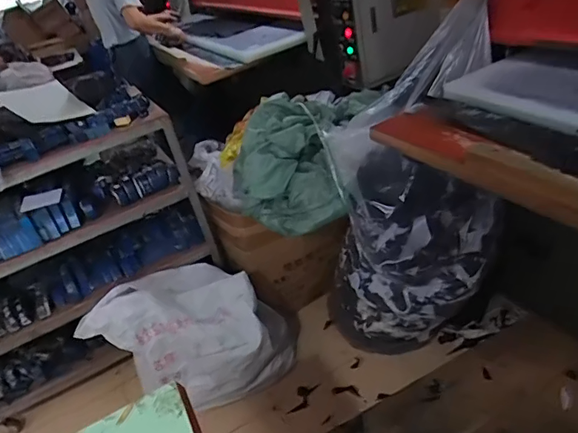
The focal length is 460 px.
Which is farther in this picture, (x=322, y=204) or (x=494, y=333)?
(x=494, y=333)

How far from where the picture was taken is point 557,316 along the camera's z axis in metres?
1.668

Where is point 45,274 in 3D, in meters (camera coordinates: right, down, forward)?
(-0.908, 0.218, 1.728)

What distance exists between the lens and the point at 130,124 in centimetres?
154.3

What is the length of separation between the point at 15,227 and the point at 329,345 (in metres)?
1.202

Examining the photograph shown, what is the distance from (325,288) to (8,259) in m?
1.252

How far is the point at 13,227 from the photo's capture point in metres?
1.527

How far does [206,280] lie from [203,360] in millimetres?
365

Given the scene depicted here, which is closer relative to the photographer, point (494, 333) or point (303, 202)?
point (303, 202)

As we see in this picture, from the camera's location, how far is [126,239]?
1810mm

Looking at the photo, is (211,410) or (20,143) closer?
(20,143)

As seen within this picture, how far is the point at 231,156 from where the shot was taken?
5.737 feet

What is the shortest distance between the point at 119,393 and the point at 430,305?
134.1 centimetres

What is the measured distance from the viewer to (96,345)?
6.256ft

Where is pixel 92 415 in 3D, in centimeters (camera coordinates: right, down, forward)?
(-80.6, 81.9, 190.4)

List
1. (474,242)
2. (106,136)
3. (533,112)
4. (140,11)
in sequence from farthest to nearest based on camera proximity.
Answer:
(140,11)
(106,136)
(474,242)
(533,112)

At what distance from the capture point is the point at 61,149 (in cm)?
147.8

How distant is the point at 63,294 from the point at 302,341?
0.923 metres

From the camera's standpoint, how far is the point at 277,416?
1688 mm

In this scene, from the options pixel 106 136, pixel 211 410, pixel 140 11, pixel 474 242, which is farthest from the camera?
pixel 140 11

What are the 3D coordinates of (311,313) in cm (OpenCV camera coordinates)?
(9.7, 42.8, 204.2)

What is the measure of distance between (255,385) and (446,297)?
0.780 m

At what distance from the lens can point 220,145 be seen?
1892 millimetres
